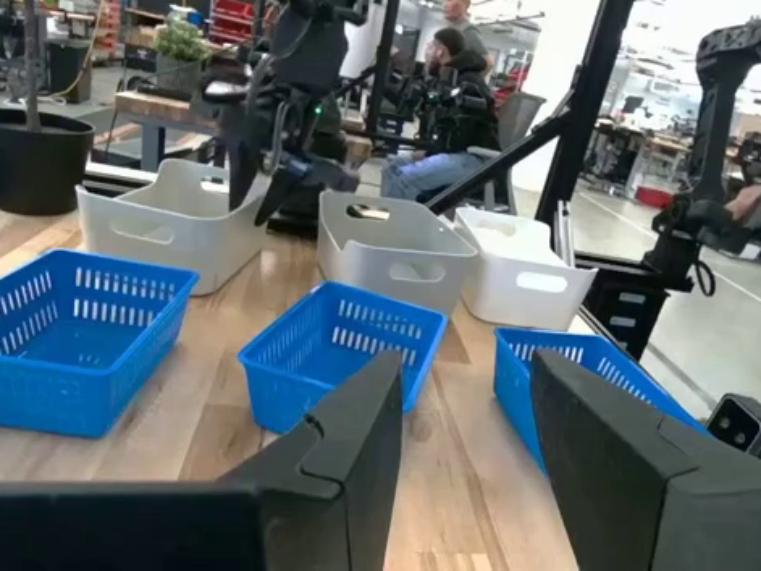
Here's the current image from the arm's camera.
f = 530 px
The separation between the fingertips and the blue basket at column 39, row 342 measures 39.7 centimetres.
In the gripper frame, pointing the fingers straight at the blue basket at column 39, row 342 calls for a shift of 29.3 centimetres to the left and 11.3 centimetres down.
